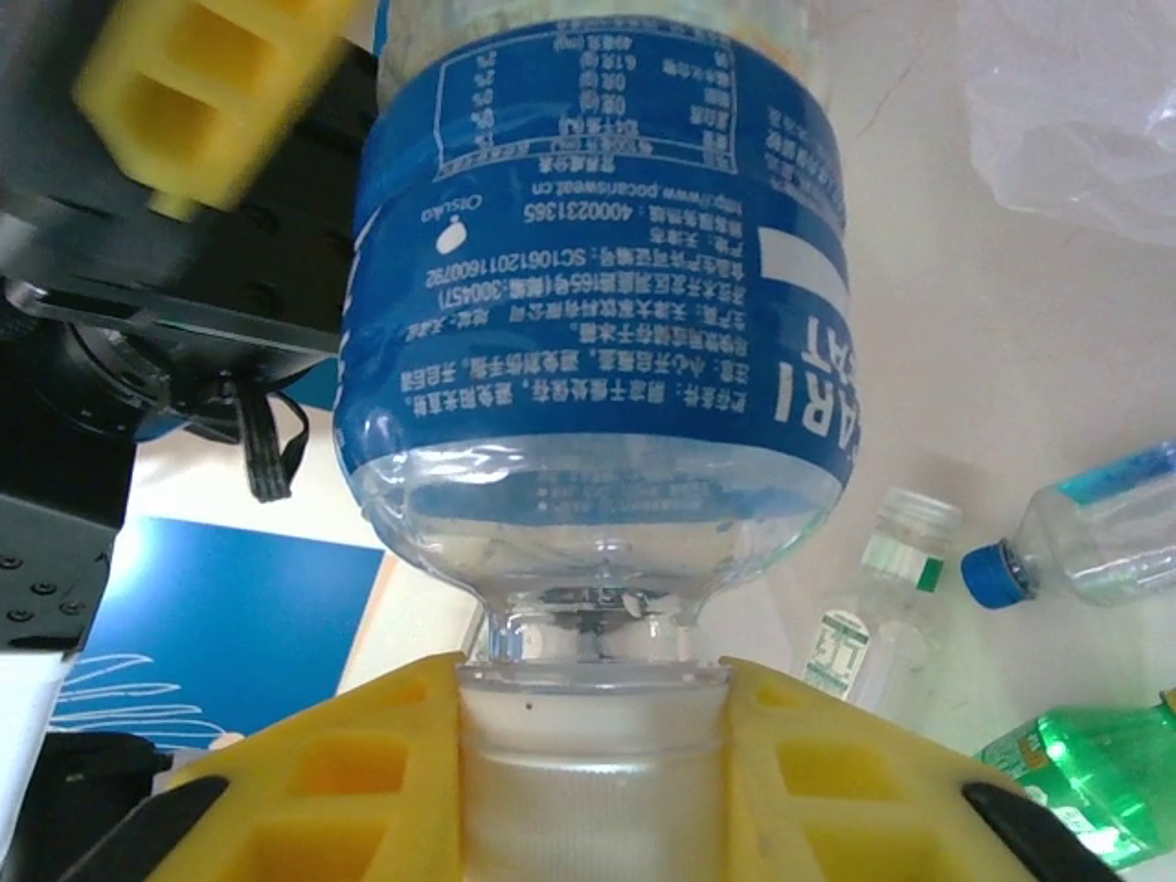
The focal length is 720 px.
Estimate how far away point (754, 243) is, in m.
0.08
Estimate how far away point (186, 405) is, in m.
0.19
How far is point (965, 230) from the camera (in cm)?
44.2
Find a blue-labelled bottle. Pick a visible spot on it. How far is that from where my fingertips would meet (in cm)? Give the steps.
Where the fingertips would meet: pixel (594, 699), depth ≈ 9.4 cm
Blue-labelled bottle: pixel (598, 408), depth ≈ 7.0 cm
Ahead = object depth - fingertip depth = 7.0 - 9.4 = -2.4 cm
Right of the fingertips ≈ 0.0 cm
Down from the fingertips ≈ -3.7 cm
Distance = sqrt(ahead^2 + right^2 + down^2) = sqrt((-2.4)^2 + 0.0^2 + (-3.7)^2) = 4.4 cm
